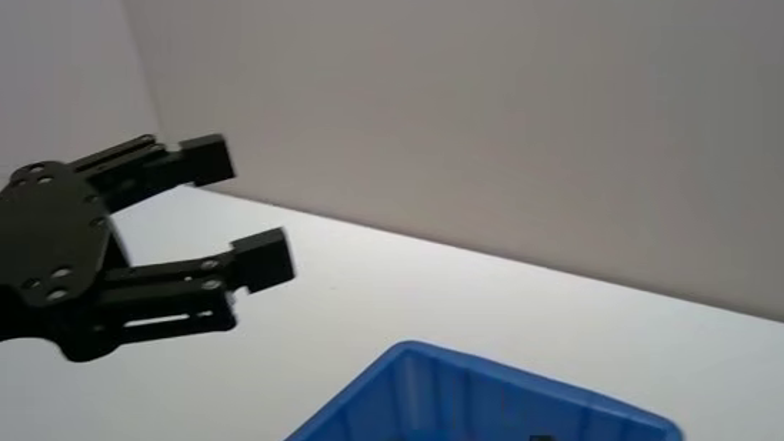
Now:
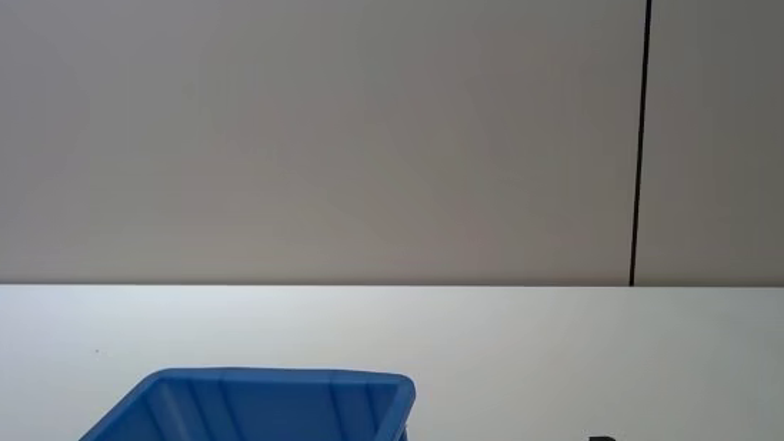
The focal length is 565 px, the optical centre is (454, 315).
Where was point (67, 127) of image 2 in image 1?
[348, 67]
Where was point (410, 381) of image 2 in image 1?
[679, 432]
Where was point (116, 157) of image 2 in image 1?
[384, 102]
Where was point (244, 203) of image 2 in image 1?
[496, 169]
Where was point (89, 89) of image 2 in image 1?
[377, 32]
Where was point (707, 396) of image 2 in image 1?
out of view
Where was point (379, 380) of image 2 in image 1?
[642, 419]
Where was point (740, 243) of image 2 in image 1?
out of view
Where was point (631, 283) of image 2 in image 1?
out of view
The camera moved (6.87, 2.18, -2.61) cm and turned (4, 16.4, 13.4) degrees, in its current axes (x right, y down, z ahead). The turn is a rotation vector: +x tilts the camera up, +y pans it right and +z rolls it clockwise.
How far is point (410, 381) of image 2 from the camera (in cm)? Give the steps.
In image 1: (679, 432)
Lens distortion: small
Corrected for the turn = (679, 432) rotated by (-4, -16.4, -13.4) degrees = (533, 429)
Shift in x = 533 - 410 = 123 px
Pixels from centre = 533 - 454 = 79 px
Depth = (focal length × move right - pixels from centre × move ahead) / shift = (565 × 6.87 - 79 × (-2.61)) / 123 = (3881.55 - (-206.19)) / 123 = 4087.74 / 123 = 33.2 cm
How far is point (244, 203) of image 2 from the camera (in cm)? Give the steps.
In image 1: (496, 169)
Lens distortion: small
Corrected for the turn = (496, 169) rotated by (-4, -16.4, -13.4) degrees = (303, 220)
Shift in x = 303 - 244 = 59 px
Pixels from centre = 303 - 454 = -151 px
Depth = (focal length × move right - pixels from centre × move ahead) / shift = (565 × 6.87 - (-151) × (-2.61)) / 59 = (3881.55 - 394.11) / 59 = 3487.44 / 59 = 59.1 cm
